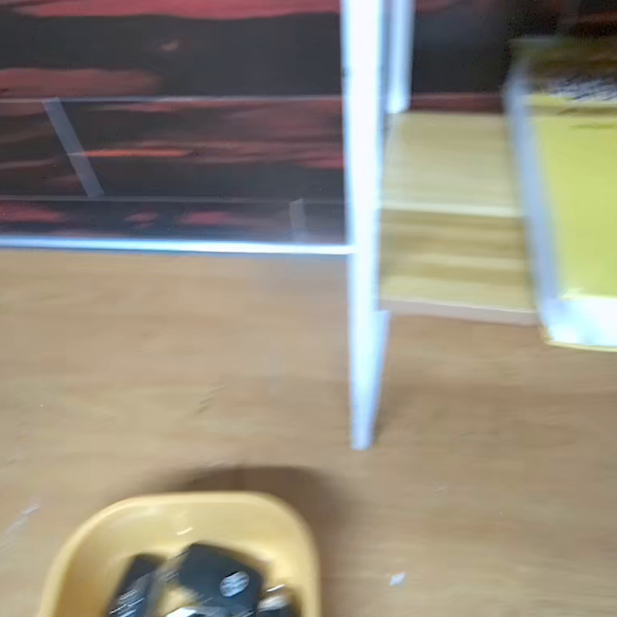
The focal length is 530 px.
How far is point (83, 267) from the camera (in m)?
0.612
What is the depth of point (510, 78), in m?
0.403
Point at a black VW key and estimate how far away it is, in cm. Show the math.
Location: (218, 577)
Endpoints: (179, 561), (258, 598)
Size in pixels = √((258 - 179)² + (598 - 561)²) = 87 px
True size ≈ 6.4 cm
Depth = focal length × true size / size in pixels = 530 × 6.4 / 87 = 39.0 cm
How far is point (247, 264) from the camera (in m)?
0.592
